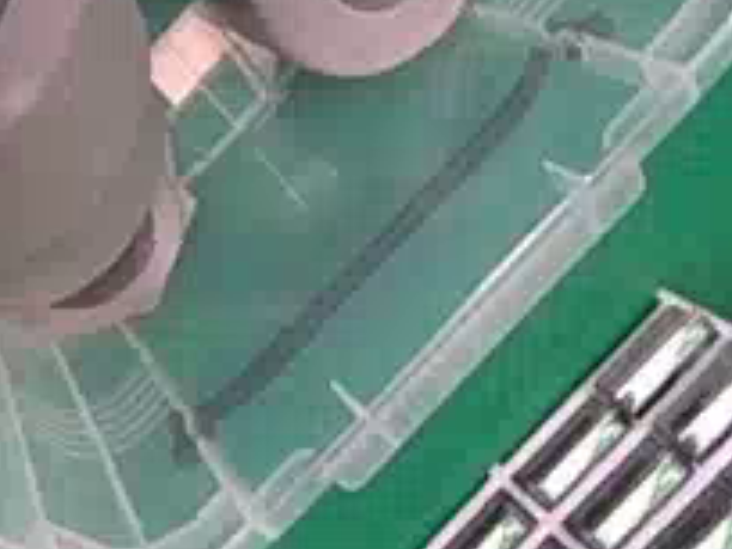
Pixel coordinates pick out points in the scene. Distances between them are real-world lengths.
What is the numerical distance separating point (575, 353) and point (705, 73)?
317mm

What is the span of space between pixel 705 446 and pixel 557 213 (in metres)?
0.305

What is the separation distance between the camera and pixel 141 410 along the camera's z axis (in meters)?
0.266

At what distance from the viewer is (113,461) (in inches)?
9.89

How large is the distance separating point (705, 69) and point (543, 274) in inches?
2.94

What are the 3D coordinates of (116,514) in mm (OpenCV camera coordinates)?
(-76, 74, 232)

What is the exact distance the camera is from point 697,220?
1.797 ft

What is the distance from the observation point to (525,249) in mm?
236

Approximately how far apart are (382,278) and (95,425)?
112mm

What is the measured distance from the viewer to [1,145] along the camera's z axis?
0.146 meters

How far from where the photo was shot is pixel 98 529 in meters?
0.217

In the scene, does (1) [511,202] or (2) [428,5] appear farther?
(2) [428,5]

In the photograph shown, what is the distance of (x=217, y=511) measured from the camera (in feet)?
0.759

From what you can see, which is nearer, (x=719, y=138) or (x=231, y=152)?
(x=231, y=152)

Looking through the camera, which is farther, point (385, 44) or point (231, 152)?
point (231, 152)

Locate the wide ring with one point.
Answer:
(77, 141)

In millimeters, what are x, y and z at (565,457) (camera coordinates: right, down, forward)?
(120, 114, 526)

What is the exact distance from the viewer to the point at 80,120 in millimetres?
164
